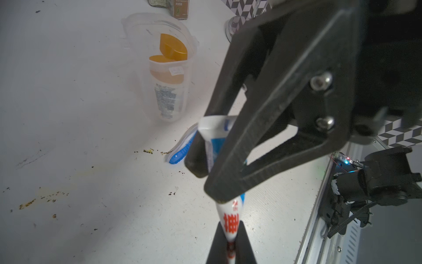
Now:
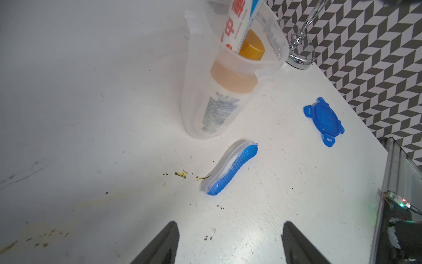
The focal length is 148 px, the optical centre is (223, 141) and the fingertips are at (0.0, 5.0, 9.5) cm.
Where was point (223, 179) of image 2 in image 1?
[181, 151]
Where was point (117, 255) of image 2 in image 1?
[104, 206]
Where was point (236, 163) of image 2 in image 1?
[192, 139]
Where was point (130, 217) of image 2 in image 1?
[111, 182]
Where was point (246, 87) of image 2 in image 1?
[173, 78]
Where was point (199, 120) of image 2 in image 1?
[157, 108]
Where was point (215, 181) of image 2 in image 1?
[174, 153]
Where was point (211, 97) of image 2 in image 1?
[155, 88]
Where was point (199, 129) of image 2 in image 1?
[159, 115]
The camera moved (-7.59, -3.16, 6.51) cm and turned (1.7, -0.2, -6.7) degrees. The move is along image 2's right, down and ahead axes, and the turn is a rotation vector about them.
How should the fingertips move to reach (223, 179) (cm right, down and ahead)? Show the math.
Match in image 1: (181, 151)
Lens distortion: small
Corrected for the turn = (181, 151) rotated by (-1.7, 0.2, 6.7) degrees = (180, 150)
Parallax in x = 180 - 223 = -43 px
Pixels from centre = 180 - 223 = -43 px
Depth = (focal length * move right - pixels from centre * move ahead) / parallax = (148 * (-7.59) - (-43) * 6.51) / (-43) = (-1123.32 - (-279.93)) / (-43) = -843.39 / (-43) = 19.6 cm
Right of the camera ~ 0.0 cm
Down from the camera ~ 4.6 cm
From the fingertips = (right, down, depth) - fingertips = (0.0, 4.6, 19.6) - (0.0, 5.0, 9.5) = (0.0, -0.4, 10.1) cm
Between the fingers? no
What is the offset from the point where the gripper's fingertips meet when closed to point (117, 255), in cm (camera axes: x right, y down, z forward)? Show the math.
Match in image 1: (104, 206)
Lens distortion: small
Corrected for the turn = (104, 206) rotated by (-1.7, 0.2, 6.7) degrees = (96, 197)
Parallax in y = 197 - 255 = -58 px
Pixels from centre = 197 - 141 = 56 px
Depth = (focal length * move down - pixels from centre * move ahead) / parallax = (148 * (-3.16) - 56 * 6.51) / (-58) = (-467.68 - 364.56) / (-58) = -832.24 / (-58) = 14.3 cm
Right of the camera ~ -10.3 cm
Down from the camera ~ 10.3 cm
From the fingertips = (right, down, depth) - fingertips = (-10.3, 10.3, 14.3) - (0.0, 5.0, 9.5) = (-10.3, 5.3, 4.8) cm
Between the fingers? no
